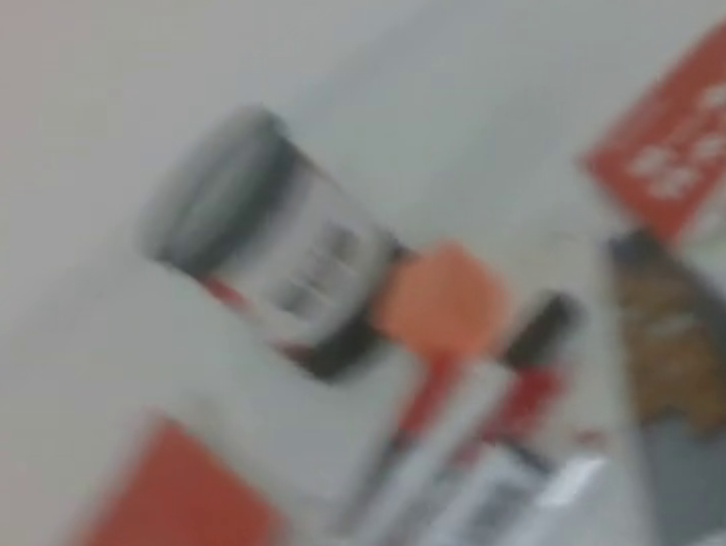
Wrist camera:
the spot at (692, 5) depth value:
56.6 cm.
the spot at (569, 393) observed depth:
44.3 cm.
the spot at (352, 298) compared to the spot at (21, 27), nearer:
The spot at (352, 298).
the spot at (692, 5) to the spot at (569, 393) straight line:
22.0 cm.
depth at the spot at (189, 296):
82.1 cm.
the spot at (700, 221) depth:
41.4 cm.
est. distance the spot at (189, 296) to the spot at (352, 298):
28.4 cm.
